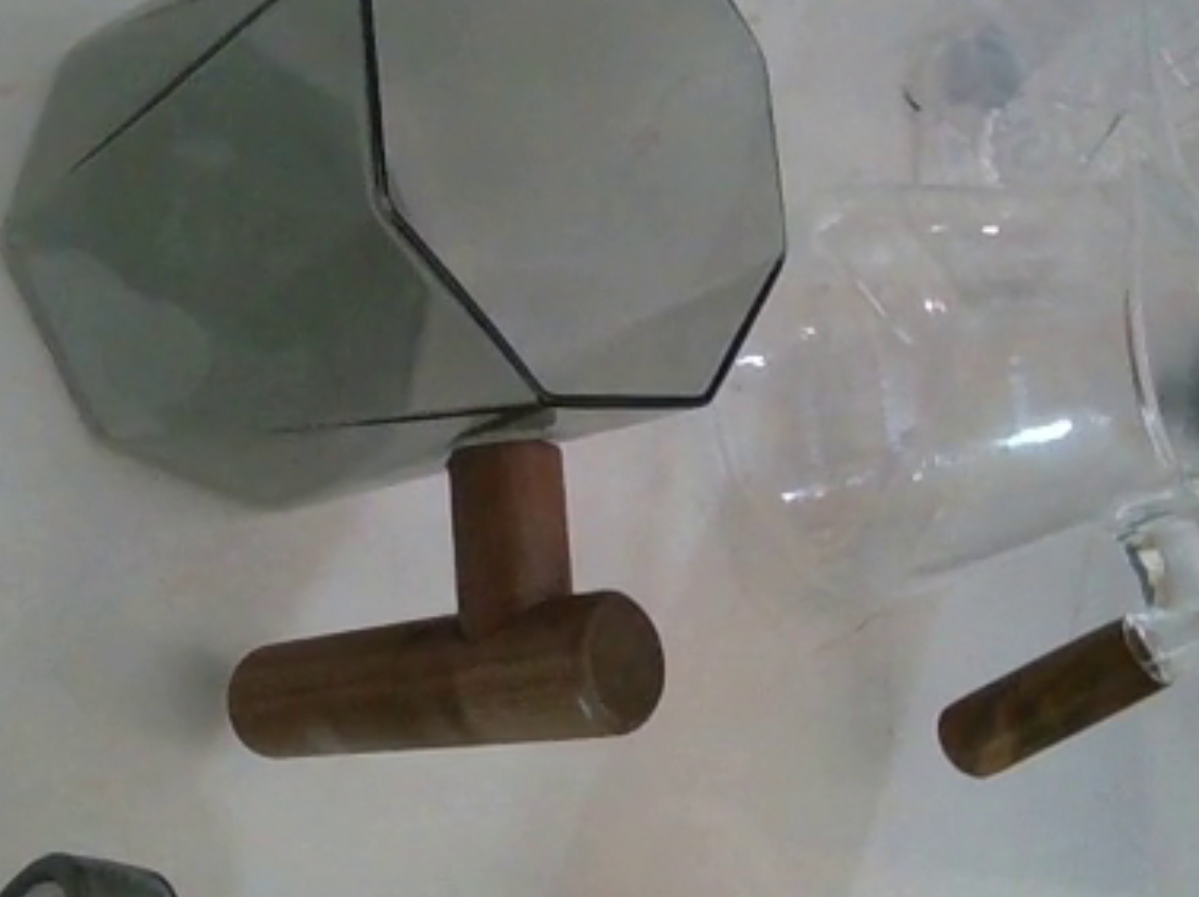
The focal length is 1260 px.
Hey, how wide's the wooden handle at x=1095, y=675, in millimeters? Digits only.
21
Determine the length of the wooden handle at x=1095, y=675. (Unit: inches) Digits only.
2.4
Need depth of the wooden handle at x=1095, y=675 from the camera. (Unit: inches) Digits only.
12.3
